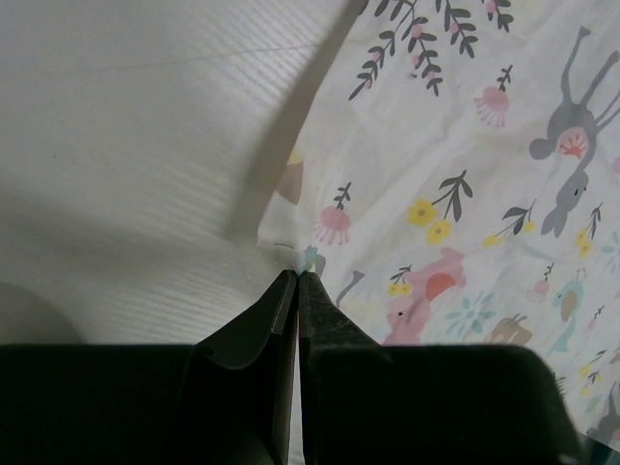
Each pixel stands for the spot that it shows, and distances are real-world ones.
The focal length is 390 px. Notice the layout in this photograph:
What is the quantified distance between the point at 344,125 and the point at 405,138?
3.3 centimetres

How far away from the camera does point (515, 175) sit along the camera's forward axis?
8.12 inches

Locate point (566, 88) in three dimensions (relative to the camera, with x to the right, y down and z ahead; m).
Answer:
(0.140, -0.078, 0.209)

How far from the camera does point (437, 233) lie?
20.1cm

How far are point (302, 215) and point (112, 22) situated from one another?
9.3 cm

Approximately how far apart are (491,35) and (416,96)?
1.90 inches

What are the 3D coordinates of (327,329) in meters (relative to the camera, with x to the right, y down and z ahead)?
(0.004, 0.022, 0.087)

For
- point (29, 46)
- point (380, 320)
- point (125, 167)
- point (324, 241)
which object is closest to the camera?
point (29, 46)

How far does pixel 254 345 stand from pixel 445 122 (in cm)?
14.8

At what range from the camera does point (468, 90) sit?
7.19 inches

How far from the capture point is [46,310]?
0.136m

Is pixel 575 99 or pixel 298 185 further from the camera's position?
pixel 575 99

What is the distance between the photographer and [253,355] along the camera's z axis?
7.0cm

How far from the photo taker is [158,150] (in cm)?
13.5

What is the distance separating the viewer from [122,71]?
4.84 inches

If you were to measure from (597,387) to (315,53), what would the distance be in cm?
41.1

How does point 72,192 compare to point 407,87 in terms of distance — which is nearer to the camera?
point 72,192

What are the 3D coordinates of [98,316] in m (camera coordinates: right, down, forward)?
(-0.079, 0.031, 0.145)

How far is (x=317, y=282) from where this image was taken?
127mm

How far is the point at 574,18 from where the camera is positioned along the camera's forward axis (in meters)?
0.196

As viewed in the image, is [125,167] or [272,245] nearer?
[125,167]

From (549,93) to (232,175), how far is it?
0.575 ft

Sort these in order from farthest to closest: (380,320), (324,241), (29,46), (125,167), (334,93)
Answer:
(380,320) → (324,241) → (334,93) → (125,167) → (29,46)
